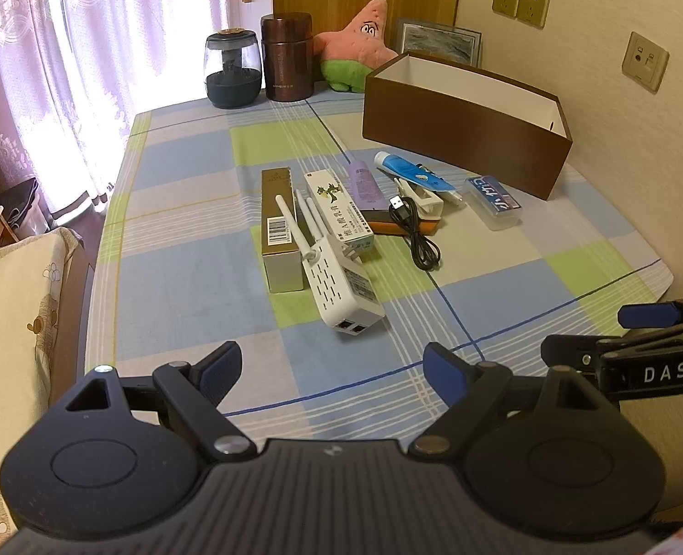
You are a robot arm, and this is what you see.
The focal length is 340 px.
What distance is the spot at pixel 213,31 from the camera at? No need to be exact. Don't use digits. One hundred sixteen centimetres
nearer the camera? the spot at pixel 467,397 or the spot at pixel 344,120 The spot at pixel 467,397
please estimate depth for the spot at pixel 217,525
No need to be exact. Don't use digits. Four centimetres
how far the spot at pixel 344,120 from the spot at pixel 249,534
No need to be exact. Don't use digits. Sixty-six centimetres
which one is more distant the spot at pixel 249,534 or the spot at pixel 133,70 The spot at pixel 133,70
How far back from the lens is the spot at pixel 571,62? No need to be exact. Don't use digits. Forty-seven centimetres
